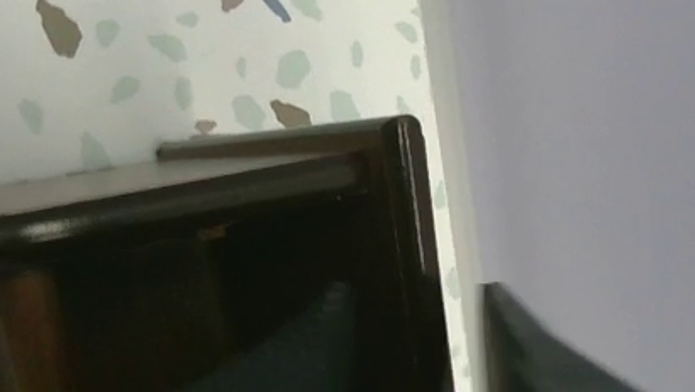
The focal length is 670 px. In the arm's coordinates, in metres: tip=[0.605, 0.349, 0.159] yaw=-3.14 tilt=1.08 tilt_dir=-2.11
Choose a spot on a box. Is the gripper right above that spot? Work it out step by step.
Box: pixel (404, 191)
Spot straight below the gripper: (413, 297)
Error right in the image: about -0.008 m
Error up in the image: about 0.023 m
Image right, in the arm's axes = (cos(yaw), sin(yaw)) = (cos(-3.14), sin(-3.14)) = (-1.000, -0.002)
Image up, in the arm's axes = (-sin(yaw), cos(yaw)) = (0.002, -1.000)
Move = error right * image right + error up * image up = -0.008 * (-1.000, -0.002) + 0.023 * (0.002, -1.000) = (0.008, -0.023) m
New position = tip + move = (0.605, 0.349) + (0.008, -0.023) = (0.613, 0.326) m
Length of the move = sqrt(0.008^2 + (-0.023)^2) = 0.024 m
Lined up (within 0.02 m)? 0.024 >= 0.02, so no
